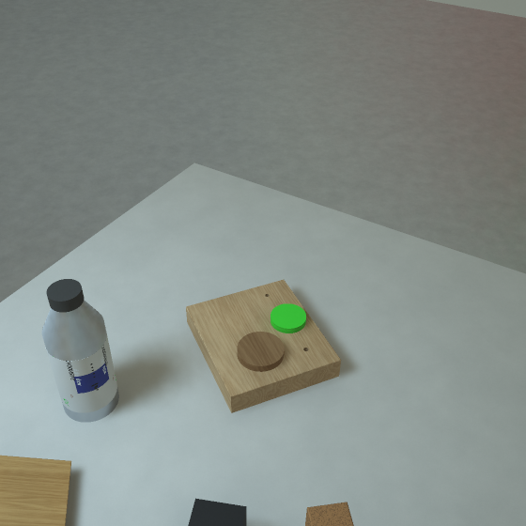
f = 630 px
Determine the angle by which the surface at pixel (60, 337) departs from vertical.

27°

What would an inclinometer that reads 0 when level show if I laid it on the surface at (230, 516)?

0°

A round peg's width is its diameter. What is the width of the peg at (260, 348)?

50 mm

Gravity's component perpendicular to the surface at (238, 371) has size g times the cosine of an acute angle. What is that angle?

0°

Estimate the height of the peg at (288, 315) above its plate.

8 mm

